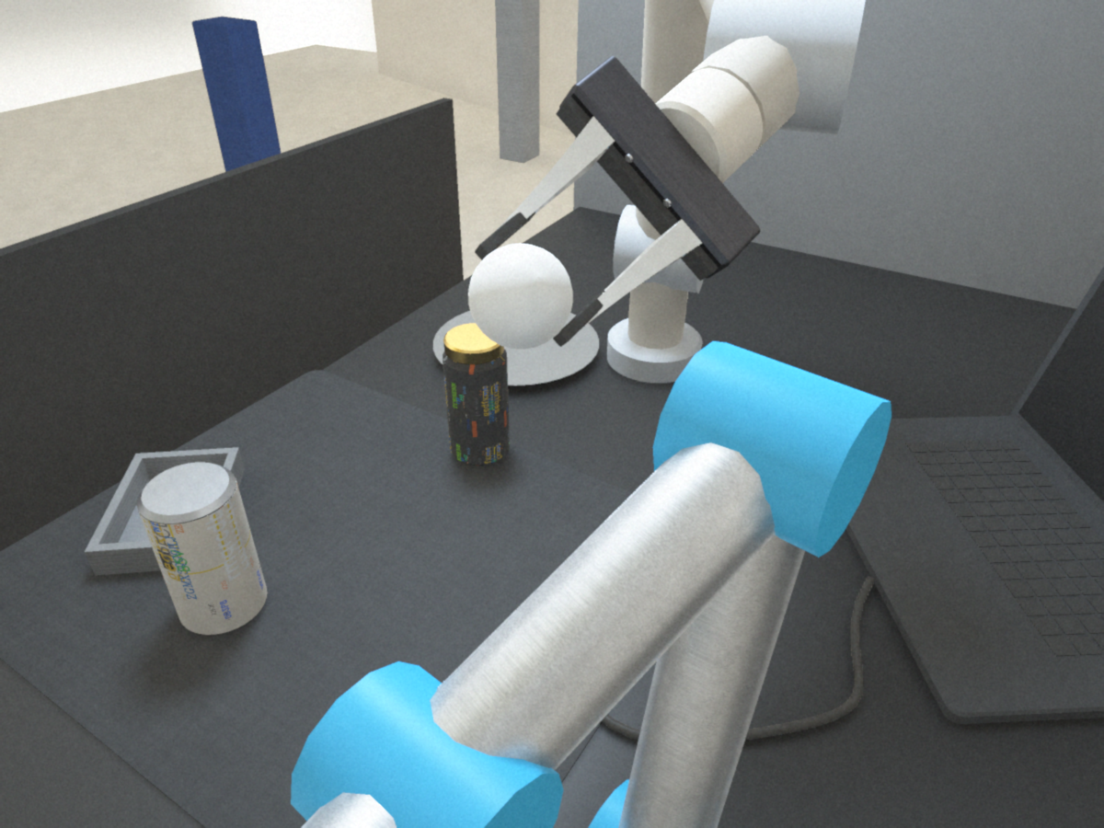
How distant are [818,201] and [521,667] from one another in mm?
1103

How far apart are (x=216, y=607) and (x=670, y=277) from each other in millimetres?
539

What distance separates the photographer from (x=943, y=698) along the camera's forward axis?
55.4 cm

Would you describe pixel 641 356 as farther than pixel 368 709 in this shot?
Yes

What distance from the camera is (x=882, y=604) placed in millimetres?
638

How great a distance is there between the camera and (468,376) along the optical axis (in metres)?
0.71

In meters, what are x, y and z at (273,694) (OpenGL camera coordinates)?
(-0.198, -0.199, -0.563)

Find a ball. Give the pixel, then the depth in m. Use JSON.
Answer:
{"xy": [520, 296], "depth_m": 0.403}

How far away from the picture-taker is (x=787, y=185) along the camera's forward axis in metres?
1.19

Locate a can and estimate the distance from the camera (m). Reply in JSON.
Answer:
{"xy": [203, 546], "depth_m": 0.553}

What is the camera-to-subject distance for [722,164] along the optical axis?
47.3 centimetres

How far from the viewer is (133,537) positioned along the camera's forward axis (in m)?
0.69

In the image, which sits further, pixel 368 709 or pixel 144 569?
pixel 144 569

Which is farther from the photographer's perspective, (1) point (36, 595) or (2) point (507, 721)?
(1) point (36, 595)

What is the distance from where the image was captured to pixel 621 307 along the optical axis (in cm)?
106.7

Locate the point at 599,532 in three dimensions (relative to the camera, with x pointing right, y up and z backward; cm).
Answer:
(1.5, -3.7, -25.1)

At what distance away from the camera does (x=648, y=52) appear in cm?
72.6

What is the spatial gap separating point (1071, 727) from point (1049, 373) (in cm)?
38.3

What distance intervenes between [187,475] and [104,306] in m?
0.51
